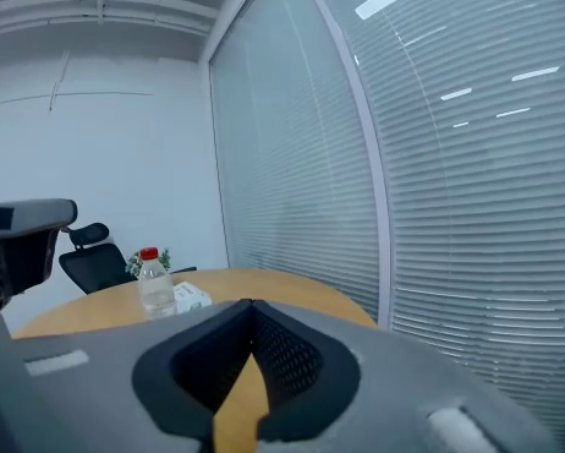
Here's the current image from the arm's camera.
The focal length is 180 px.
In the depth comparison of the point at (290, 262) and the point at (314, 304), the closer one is the point at (314, 304).
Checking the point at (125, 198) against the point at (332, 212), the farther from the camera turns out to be the point at (125, 198).
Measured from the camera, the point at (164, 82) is 1113 mm away.
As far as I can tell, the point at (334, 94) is 521 mm from the camera.
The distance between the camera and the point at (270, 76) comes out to 705 mm.
